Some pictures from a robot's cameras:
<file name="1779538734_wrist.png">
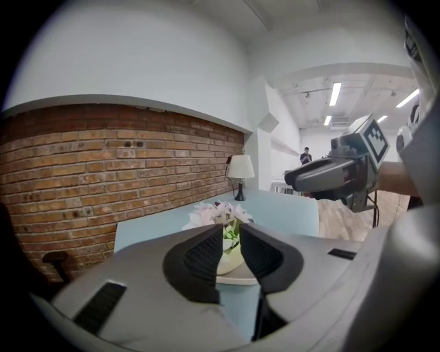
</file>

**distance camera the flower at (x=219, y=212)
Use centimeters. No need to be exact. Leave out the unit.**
24

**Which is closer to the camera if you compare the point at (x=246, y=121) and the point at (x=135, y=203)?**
point at (x=135, y=203)

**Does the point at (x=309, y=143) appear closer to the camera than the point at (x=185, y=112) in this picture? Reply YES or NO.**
NO

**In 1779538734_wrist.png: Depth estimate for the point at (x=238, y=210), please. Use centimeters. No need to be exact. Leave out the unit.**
25

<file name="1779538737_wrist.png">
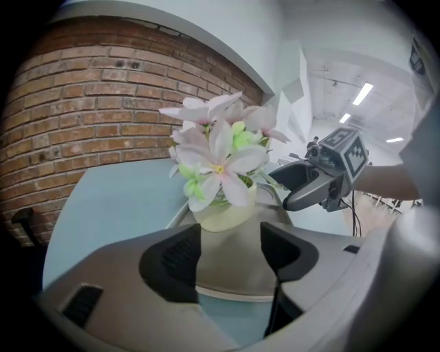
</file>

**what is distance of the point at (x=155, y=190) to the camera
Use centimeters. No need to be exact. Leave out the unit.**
25

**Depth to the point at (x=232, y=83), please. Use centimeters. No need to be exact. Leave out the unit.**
59

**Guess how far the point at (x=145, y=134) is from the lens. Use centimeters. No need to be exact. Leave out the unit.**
39

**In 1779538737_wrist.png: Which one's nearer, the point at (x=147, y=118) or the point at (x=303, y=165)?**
point at (x=303, y=165)

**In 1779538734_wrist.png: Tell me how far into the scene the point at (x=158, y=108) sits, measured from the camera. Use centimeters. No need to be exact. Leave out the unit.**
50

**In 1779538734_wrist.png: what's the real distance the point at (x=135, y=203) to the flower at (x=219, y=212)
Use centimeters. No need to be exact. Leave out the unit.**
57

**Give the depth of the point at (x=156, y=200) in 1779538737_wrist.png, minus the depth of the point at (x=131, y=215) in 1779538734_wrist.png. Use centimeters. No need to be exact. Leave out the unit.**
-25

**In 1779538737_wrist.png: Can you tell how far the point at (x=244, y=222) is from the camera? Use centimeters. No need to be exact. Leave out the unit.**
19

